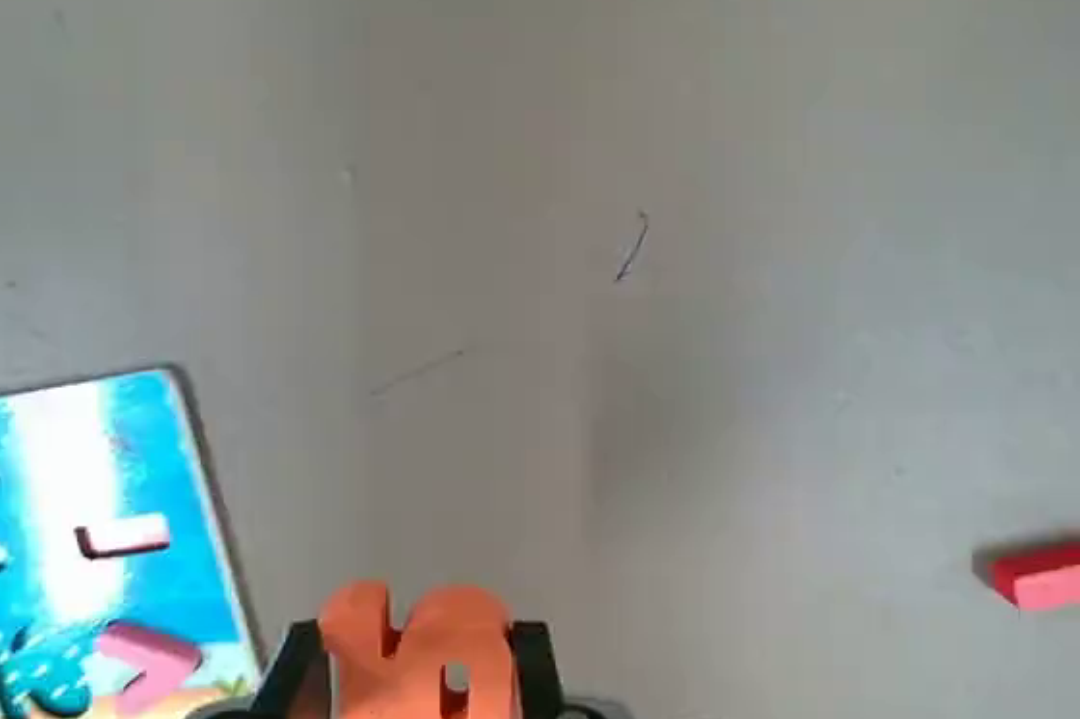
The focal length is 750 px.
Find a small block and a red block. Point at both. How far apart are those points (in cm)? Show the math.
Small block: at (139, 532), depth ≈ 24.8 cm
Red block: at (1038, 579), depth ≈ 22.7 cm
Gap in the image plane ≈ 28.4 cm
Depth gap = 24.8 − 22.7 = 2.1 cm
Total distance = √(gap in the image plane² + depth gap²) = √(28.4² + 2.1²) = 28.5 cm
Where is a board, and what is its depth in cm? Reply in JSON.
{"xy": [41, 585], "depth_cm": 25.4}
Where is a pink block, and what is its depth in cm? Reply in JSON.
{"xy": [164, 658], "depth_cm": 25.3}
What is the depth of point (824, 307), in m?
0.22
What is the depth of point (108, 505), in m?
0.25
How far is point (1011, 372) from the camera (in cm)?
22.2
